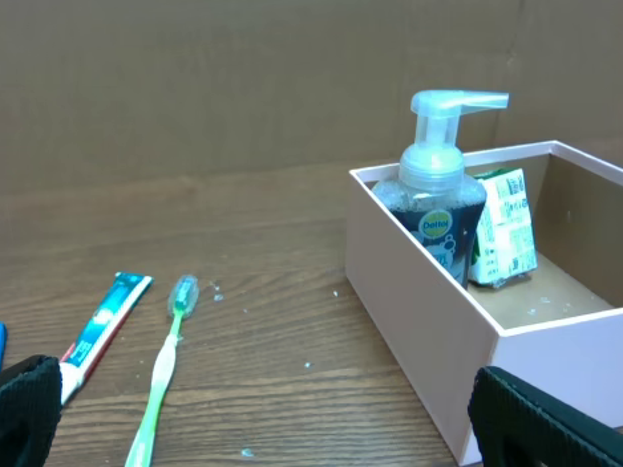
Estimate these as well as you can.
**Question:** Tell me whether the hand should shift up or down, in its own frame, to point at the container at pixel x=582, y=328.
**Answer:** down

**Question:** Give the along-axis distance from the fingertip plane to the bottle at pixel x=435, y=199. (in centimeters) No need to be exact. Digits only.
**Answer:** 21

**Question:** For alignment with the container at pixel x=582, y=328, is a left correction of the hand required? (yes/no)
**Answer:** No

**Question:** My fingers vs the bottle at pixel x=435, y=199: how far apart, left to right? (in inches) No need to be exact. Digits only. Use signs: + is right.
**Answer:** +5

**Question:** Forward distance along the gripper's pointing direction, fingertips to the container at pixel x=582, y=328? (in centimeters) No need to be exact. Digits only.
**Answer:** 8

